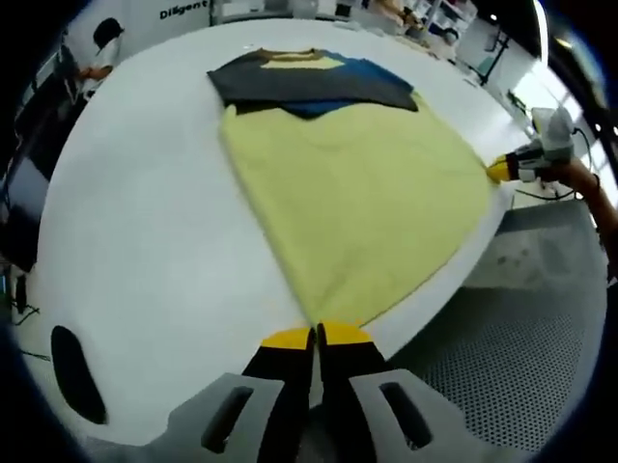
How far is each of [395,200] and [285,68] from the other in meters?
0.274

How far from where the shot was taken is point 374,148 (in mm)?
200

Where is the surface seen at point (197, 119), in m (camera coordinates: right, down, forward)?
(-0.134, -0.130, 0.184)

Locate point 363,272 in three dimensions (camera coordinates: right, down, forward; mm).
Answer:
(35, 29, 139)

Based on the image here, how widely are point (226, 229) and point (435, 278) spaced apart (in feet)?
0.573

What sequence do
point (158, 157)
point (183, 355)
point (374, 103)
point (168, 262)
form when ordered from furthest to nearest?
point (374, 103), point (158, 157), point (168, 262), point (183, 355)

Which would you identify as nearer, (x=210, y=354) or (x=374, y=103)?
(x=210, y=354)

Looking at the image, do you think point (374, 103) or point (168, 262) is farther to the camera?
point (374, 103)

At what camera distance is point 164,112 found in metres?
0.185

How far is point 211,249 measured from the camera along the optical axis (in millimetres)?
133

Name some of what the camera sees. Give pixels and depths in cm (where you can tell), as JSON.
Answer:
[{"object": "person", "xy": [101, 48]}, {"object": "white table", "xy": [154, 241], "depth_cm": 12.6}, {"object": "grey perforated floor", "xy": [502, 338]}]

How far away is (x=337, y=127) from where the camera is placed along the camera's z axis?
0.203 m

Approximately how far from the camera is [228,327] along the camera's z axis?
0.114m

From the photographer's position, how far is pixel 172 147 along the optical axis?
0.536ft

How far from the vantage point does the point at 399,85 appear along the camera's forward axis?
30.0 centimetres

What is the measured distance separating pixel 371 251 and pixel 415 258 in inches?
1.70

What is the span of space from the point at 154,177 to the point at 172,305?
0.120 metres

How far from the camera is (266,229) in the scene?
14.5 cm
